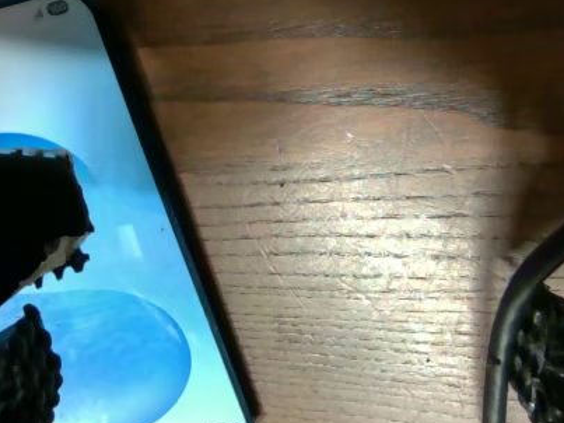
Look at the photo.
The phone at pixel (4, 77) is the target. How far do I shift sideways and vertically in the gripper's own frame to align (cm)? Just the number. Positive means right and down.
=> [-7.0, -4.5]
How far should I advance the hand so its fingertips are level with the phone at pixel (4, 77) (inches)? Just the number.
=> 1.9
